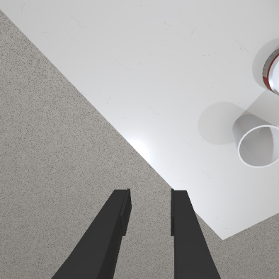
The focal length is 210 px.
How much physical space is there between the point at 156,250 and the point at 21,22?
1982 mm

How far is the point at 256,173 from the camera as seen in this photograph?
1.464 feet

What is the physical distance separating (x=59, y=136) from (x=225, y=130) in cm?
128.4

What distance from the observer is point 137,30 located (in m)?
0.348

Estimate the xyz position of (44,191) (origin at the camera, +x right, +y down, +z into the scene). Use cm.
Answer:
(-69.3, 38.3, 173.8)

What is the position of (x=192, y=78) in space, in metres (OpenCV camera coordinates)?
(0.097, -0.111, 0.371)

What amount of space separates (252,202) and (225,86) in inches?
11.62

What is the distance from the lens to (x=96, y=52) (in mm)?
374

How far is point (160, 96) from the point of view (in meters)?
0.395

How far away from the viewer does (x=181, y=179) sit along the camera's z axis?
18.83 inches

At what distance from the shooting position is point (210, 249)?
1854 mm

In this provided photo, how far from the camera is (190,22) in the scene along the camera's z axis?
33.0cm

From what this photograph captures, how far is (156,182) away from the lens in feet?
5.187

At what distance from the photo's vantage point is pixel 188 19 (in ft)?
1.079

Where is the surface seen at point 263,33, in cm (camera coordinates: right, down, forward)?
(20.6, -17.6, 32.0)
